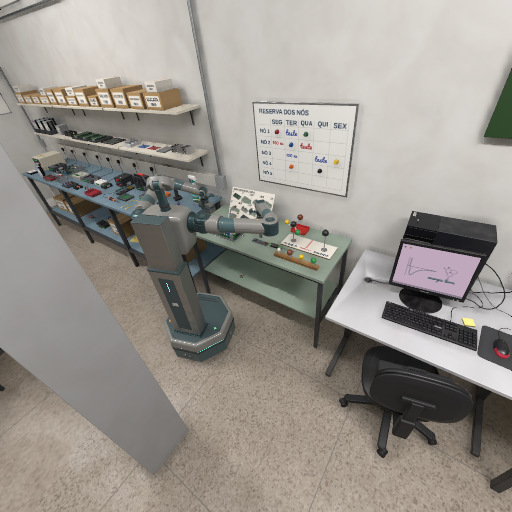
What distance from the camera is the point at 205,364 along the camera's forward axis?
7.329 ft

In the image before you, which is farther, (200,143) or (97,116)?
(97,116)

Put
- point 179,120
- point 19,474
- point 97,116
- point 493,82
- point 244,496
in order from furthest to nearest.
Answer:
point 97,116 > point 179,120 > point 19,474 > point 244,496 > point 493,82

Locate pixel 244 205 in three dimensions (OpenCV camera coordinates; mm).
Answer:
(-99, -435, 2328)

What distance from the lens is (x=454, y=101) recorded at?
51.35 inches

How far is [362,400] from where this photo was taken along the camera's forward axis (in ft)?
5.92

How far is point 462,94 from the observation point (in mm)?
1275

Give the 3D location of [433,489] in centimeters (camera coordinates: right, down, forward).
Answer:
(99.4, 130.7, 151.4)

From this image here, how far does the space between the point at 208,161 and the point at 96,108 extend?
1.22 metres

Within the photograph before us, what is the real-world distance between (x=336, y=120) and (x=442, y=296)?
1.20 metres

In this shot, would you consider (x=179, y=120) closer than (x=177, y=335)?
No

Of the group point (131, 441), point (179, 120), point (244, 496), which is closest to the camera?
point (131, 441)

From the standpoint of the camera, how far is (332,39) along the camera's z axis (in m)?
1.44

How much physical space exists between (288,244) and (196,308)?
2.764 ft

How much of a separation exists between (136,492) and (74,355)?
4.003 ft

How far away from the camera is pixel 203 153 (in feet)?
7.75

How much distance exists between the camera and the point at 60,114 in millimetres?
3585

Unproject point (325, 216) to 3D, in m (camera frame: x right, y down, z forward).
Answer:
(0.539, -0.306, 2.096)

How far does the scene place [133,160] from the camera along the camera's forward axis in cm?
311.1

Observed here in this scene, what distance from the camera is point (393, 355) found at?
65.94 inches

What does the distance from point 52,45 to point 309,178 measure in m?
3.16

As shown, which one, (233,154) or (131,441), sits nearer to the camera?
(131,441)

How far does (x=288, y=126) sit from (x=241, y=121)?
41.3cm
